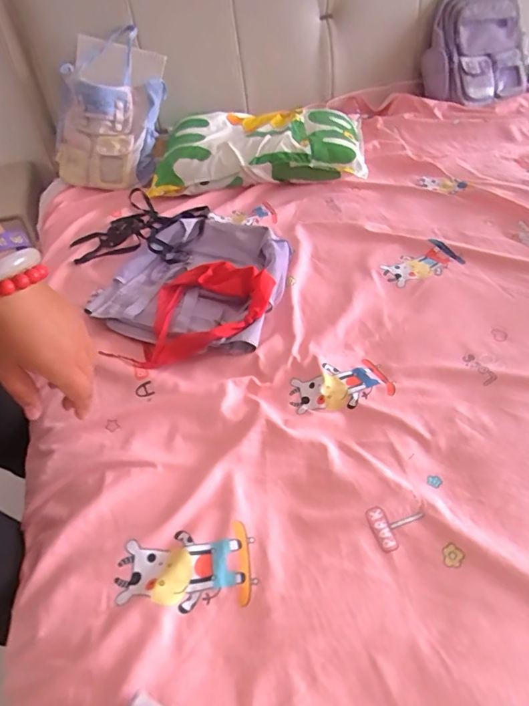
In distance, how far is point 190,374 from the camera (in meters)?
0.82

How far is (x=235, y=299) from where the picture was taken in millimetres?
904

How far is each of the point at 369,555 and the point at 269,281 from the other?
495 mm

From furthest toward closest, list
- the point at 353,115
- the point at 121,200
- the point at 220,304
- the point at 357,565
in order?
1. the point at 353,115
2. the point at 121,200
3. the point at 220,304
4. the point at 357,565

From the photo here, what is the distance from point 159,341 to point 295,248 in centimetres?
39.4

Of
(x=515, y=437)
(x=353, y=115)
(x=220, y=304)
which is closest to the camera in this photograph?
(x=515, y=437)

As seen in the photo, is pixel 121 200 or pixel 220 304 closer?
pixel 220 304

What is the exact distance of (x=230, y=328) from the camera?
832 millimetres

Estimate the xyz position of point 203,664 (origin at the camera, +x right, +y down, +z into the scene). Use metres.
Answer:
(-0.070, 0.355, 0.519)

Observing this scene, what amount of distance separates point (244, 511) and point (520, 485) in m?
0.38

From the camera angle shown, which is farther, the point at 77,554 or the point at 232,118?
the point at 232,118

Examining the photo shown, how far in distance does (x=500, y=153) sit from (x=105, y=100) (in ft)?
3.30

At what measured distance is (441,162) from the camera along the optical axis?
1.16 metres

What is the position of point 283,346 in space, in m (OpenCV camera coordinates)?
(0.035, -0.012, 0.849)

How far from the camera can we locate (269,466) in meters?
0.69

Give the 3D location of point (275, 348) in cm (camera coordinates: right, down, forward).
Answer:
(2.0, -0.8, 84.5)

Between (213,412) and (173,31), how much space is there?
1094 millimetres

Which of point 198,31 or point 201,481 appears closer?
point 201,481

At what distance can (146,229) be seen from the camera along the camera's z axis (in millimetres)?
1100

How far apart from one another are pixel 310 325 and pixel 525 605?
536mm

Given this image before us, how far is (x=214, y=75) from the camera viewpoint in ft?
4.49

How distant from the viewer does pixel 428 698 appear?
476 mm

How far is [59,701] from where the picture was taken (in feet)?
1.68
